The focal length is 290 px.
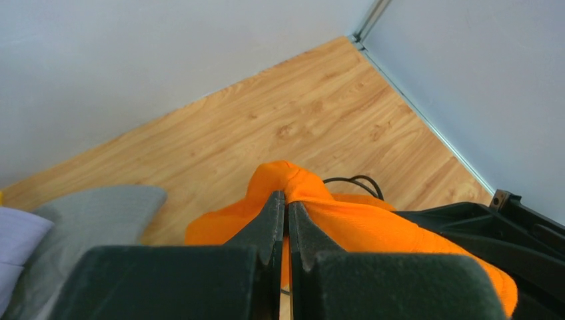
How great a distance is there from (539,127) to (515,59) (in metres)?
0.172

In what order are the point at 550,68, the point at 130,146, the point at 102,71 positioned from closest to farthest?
the point at 102,71, the point at 130,146, the point at 550,68

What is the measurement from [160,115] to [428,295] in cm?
57.8

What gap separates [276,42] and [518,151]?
0.658 meters

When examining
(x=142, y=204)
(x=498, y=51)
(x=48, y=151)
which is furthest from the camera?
(x=498, y=51)

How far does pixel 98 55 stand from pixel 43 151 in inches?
7.17

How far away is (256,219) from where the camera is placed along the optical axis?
0.336 feet

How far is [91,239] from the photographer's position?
1.024ft

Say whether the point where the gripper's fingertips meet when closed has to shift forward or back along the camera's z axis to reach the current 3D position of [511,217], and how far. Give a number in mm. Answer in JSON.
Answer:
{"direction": "forward", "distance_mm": 82}

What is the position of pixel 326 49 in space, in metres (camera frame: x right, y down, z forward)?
(0.102, -0.303, 0.763)

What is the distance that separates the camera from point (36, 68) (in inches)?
12.25

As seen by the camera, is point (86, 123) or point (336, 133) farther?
point (336, 133)

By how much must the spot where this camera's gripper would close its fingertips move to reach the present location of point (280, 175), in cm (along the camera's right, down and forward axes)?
(-0.3, -1.2, 0.1)

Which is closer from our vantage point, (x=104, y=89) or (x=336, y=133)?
(x=104, y=89)

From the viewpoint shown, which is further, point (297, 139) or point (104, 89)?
point (297, 139)

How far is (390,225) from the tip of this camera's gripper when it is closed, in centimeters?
5.5

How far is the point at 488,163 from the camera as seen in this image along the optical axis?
2.582 ft

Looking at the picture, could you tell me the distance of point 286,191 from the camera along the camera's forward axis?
5.57 inches

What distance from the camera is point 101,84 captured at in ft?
1.269

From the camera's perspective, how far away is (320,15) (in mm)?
636

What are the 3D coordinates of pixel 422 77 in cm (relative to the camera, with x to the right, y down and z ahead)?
(37.8, -23.8, 80.0)

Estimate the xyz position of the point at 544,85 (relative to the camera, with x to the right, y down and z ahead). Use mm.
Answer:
(555, -168, 615)

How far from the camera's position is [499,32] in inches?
24.59

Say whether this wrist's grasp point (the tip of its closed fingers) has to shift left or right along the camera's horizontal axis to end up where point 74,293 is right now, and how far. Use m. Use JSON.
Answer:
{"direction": "left", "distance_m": 0.023}

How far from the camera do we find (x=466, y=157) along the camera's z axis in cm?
82.5

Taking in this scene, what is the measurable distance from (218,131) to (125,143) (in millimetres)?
164

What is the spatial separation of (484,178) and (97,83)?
0.940 metres
